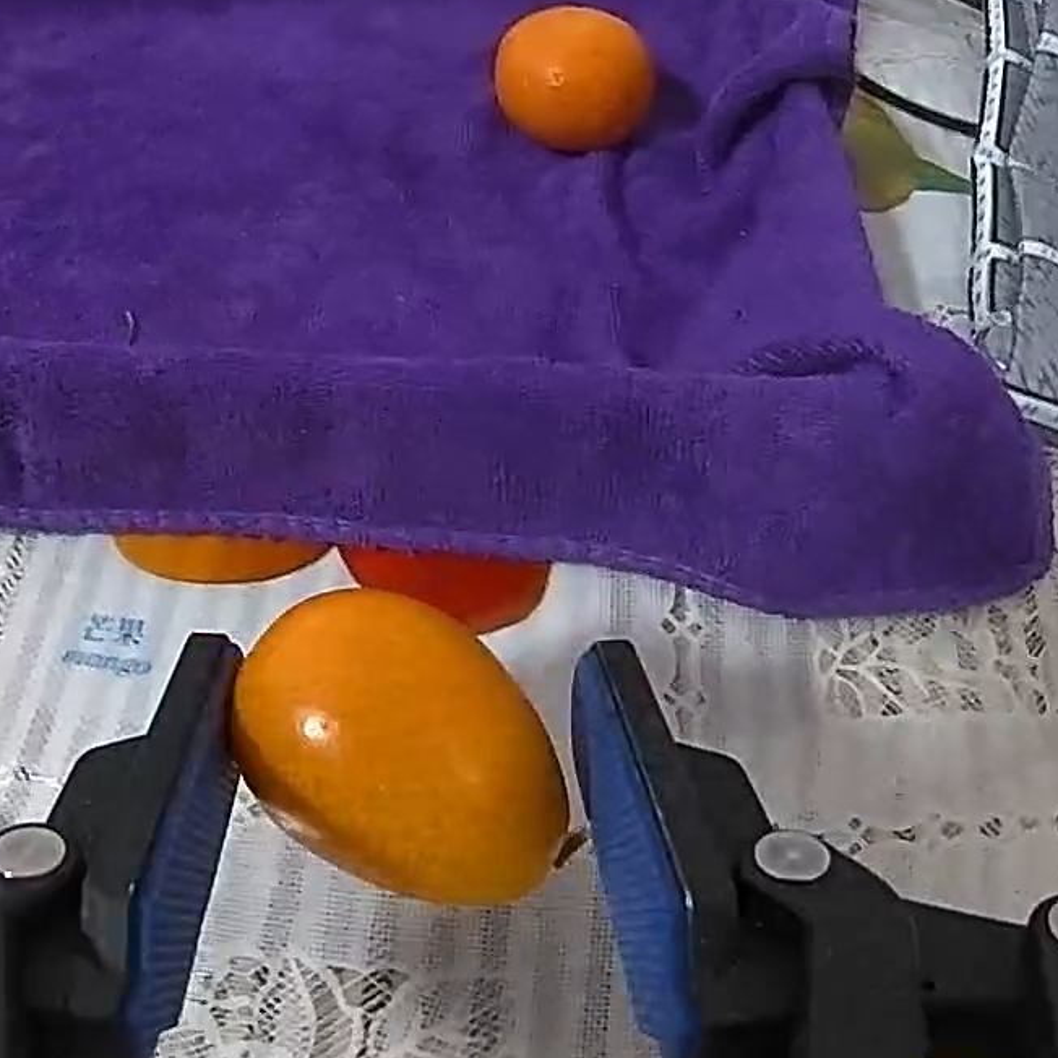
To reach the smooth orange fruit @ (573, 72), the purple towel @ (205, 240) would have to move horizontally in the image, toward the right.
For the smooth orange fruit @ (573, 72) versus the purple towel @ (205, 240) in the camera frame, the vertical direction is up.
